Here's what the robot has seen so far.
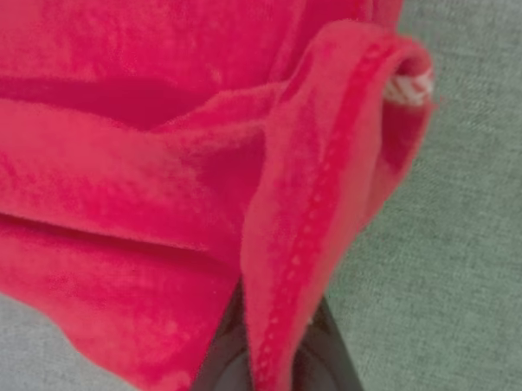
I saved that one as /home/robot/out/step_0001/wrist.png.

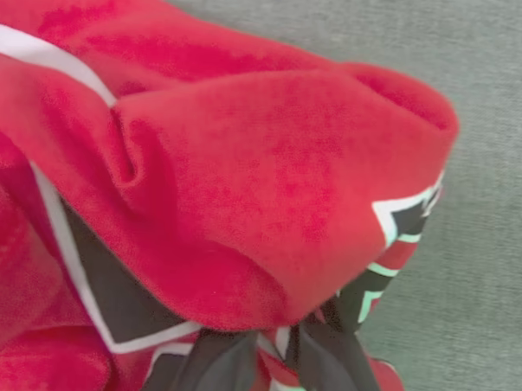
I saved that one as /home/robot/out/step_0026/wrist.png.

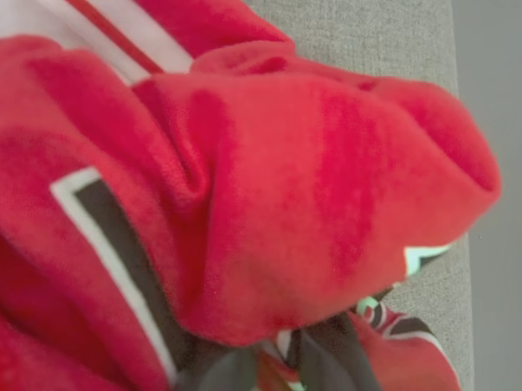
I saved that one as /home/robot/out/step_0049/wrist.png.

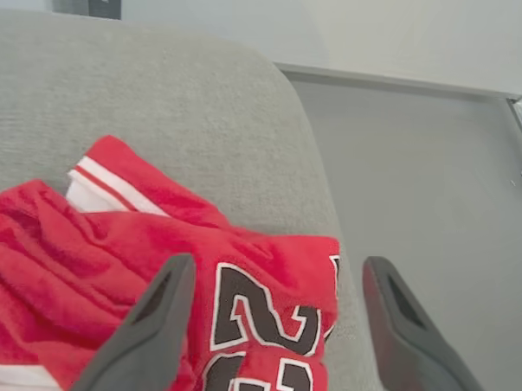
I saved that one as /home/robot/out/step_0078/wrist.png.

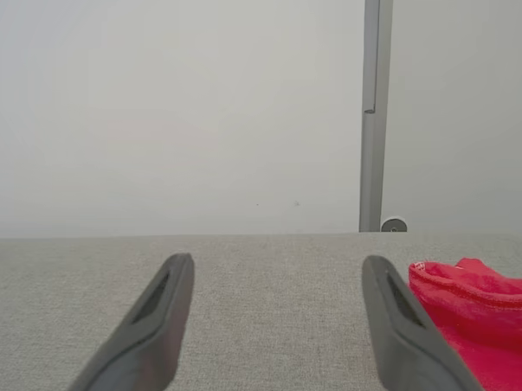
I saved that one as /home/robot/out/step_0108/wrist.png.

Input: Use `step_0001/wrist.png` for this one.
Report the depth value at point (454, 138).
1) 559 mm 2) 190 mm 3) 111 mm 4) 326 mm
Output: 3
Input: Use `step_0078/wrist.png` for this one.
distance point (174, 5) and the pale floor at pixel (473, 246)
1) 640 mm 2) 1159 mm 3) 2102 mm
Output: 1
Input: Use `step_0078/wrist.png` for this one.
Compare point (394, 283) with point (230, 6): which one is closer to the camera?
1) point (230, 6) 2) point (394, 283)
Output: 2
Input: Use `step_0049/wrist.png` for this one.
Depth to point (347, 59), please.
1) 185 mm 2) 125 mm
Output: 1
